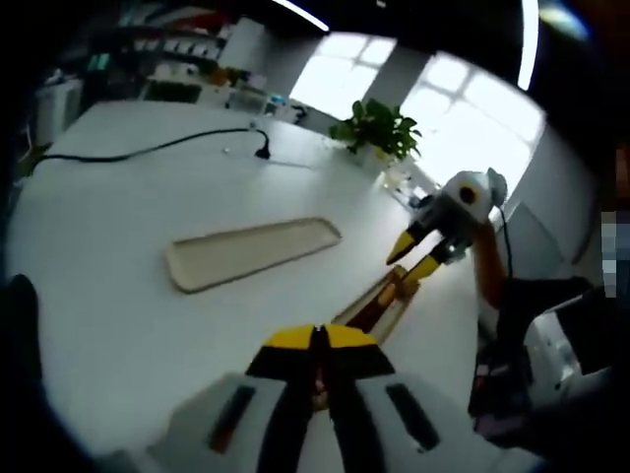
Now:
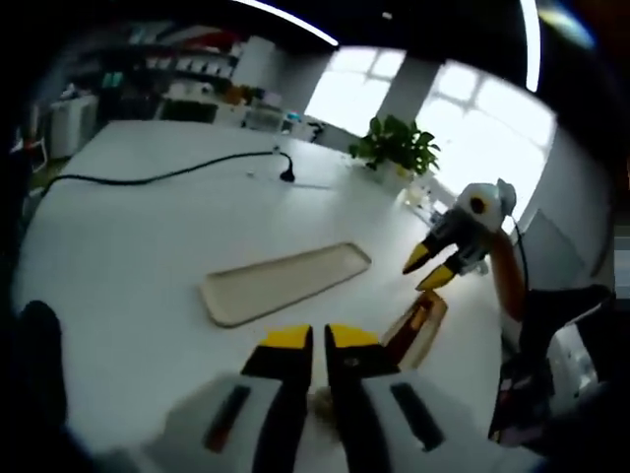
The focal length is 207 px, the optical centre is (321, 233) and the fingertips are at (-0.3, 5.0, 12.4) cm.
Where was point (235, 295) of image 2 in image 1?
[200, 262]
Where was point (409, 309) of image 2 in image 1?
[377, 284]
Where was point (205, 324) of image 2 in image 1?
[168, 290]
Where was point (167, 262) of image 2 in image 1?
[137, 231]
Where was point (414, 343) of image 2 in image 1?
[381, 320]
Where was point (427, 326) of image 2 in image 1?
[396, 303]
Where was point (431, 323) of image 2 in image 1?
[401, 300]
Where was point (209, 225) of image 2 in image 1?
[180, 196]
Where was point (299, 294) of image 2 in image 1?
[265, 262]
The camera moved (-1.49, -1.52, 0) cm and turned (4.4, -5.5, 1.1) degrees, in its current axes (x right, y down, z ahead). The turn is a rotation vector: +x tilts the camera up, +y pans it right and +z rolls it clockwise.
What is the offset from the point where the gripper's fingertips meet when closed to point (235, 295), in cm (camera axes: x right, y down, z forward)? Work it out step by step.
Match in image 1: (200, 262)
Lens distortion: too large to triangulate
Estimated depth ≈ 17.1 cm
Right of the camera ≈ -7.8 cm
Down from the camera ≈ 5.6 cm
Offset = (right, down, depth) - fingertips = (-7.8, 5.6, 17.1) - (-0.3, 5.0, 12.4) = (-7.5, 0.6, 4.7) cm
Would the fingertips close on that exact spot? no
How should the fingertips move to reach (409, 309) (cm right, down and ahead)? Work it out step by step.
Match in image 1: (377, 284)
Lens distortion: too large to triangulate
Estimated depth ≈ 23.9 cm
Right of the camera ≈ 11.5 cm
Down from the camera ≈ 9.9 cm
Offset = (right, down, depth) - fingertips = (11.5, 9.9, 23.9) - (-0.3, 5.0, 12.4) = (11.8, 4.9, 11.5) cm
Would the fingertips close on that exact spot? no
